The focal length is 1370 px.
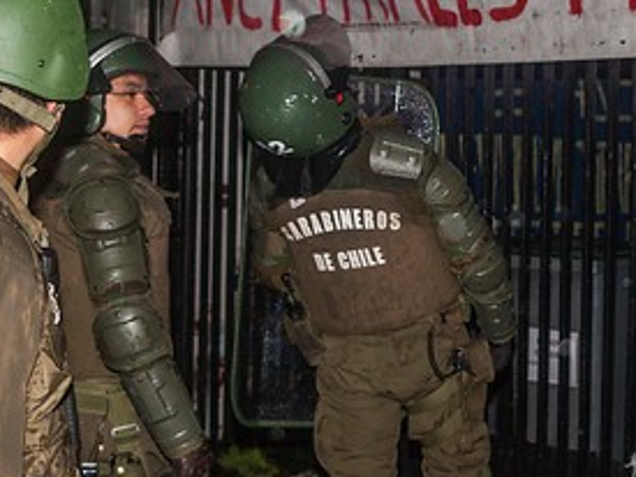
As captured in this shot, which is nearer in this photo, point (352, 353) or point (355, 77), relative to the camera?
point (352, 353)

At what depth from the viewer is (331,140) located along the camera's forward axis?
481cm

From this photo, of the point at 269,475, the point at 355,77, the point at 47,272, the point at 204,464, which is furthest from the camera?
the point at 269,475

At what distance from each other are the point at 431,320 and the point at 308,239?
54 cm

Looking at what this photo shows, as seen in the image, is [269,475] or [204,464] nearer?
[204,464]

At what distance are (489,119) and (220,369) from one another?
2.17 meters

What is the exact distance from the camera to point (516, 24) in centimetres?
607

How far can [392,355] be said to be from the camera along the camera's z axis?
5.01 m

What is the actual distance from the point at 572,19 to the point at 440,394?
71.5 inches

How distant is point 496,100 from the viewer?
6.54 metres

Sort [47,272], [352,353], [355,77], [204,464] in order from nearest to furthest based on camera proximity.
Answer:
[47,272], [204,464], [352,353], [355,77]

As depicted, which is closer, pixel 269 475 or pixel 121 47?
pixel 121 47

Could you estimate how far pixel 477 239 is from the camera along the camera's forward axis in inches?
195

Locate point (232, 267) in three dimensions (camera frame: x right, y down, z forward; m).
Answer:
(-0.47, 0.16, 7.62)

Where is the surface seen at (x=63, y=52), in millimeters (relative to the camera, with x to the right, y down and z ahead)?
(-500, -368, 2738)

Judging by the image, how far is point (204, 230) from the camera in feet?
25.0

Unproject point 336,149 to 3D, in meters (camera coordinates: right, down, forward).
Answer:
(0.07, -0.32, 4.90)

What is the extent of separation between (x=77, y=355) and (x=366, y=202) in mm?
1144

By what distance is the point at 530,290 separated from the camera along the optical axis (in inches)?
256

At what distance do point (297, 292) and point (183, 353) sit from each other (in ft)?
8.11

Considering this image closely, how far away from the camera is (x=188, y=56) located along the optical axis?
25.0 ft

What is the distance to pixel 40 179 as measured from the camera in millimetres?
4455

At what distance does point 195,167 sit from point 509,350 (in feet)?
9.25
